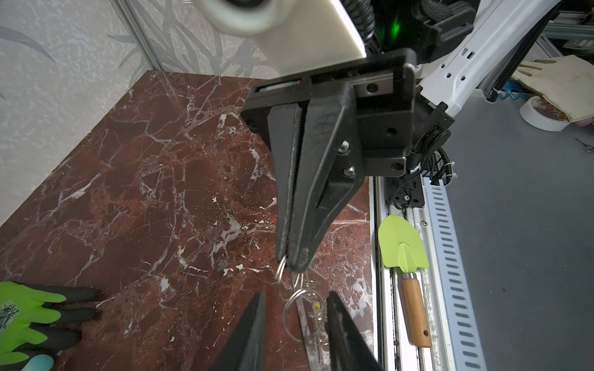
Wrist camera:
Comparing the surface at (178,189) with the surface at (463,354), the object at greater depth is the surface at (178,189).
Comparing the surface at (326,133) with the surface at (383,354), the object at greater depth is the surface at (383,354).
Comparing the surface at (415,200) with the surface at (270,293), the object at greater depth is the surface at (415,200).
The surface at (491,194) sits 410 millimeters from the camera.
